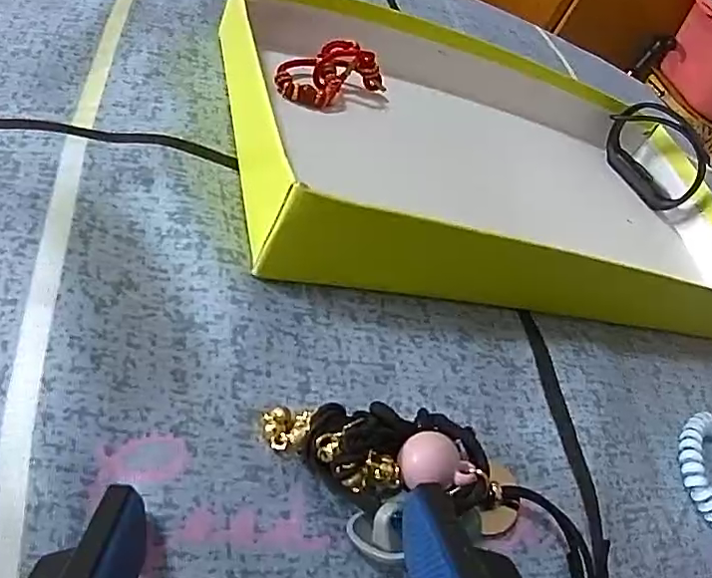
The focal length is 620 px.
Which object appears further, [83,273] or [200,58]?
[200,58]

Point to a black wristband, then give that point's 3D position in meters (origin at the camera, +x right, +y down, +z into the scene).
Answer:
(654, 151), at (0.195, -0.090, 0.357)

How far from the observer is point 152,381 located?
136 mm

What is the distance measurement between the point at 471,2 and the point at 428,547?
438 millimetres

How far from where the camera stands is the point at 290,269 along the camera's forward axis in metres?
0.169

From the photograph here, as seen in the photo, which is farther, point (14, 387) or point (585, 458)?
point (585, 458)

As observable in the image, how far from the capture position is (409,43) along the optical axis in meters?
0.283

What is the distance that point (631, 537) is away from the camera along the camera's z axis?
169 mm

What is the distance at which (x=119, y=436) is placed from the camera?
0.123 m

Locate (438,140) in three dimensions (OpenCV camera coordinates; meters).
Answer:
(0.037, -0.066, 0.266)

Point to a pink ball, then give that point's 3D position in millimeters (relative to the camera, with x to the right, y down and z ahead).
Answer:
(429, 456), at (18, 38, 138)

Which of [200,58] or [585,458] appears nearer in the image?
[585,458]

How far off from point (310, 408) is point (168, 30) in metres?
0.182

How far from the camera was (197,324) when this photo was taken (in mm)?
153

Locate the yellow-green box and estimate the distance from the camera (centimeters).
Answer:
(480, 260), 18.1 centimeters

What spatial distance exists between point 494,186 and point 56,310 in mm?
188

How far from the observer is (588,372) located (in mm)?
208

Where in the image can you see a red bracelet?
(327, 72)

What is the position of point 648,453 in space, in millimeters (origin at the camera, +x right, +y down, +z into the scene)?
(108, 56, 198)

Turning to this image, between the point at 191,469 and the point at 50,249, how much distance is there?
0.226 feet

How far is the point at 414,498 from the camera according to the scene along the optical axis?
115 mm
